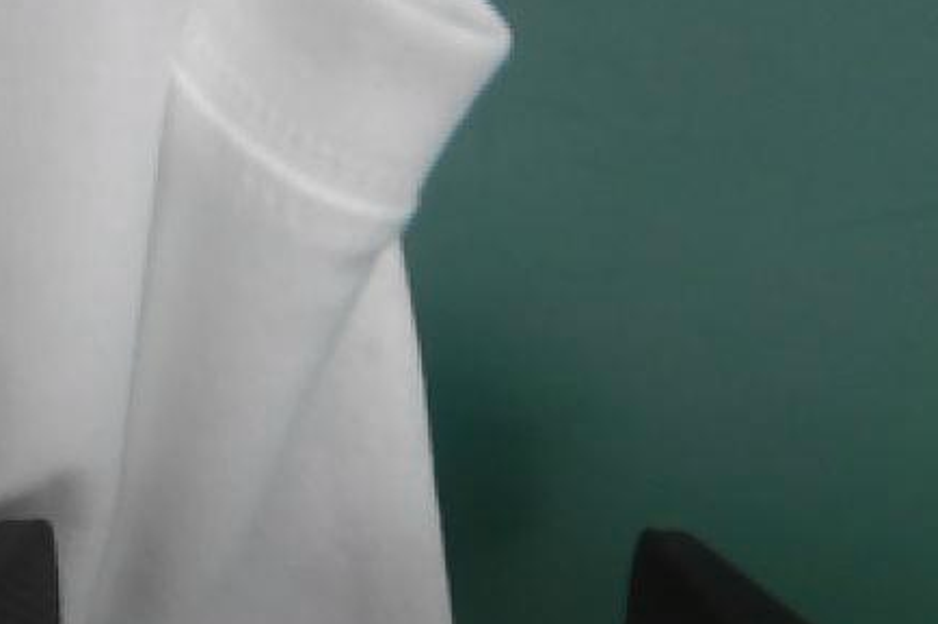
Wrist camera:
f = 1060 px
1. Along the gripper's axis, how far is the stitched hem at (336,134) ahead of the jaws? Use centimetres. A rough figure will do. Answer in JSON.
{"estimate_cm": 3}
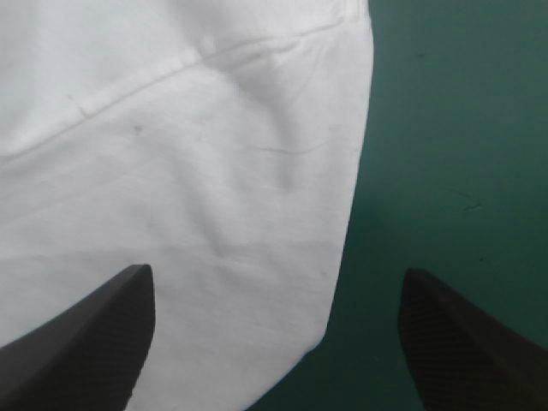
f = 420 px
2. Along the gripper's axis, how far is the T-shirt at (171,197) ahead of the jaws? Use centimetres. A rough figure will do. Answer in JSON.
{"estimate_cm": 5}
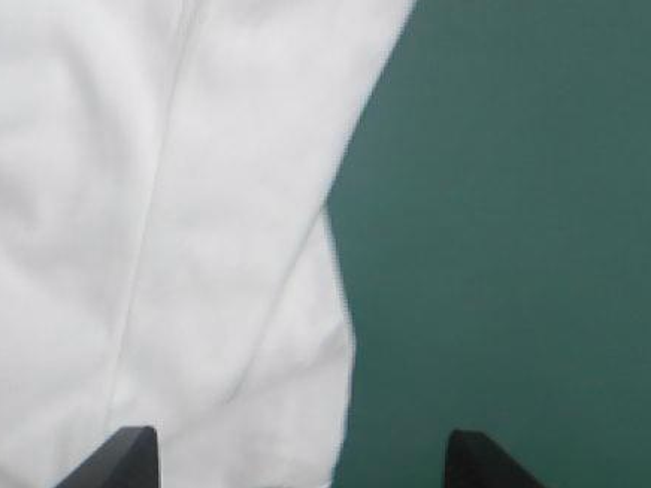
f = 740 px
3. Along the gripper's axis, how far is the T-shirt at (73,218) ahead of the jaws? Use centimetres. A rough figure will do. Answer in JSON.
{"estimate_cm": 15}
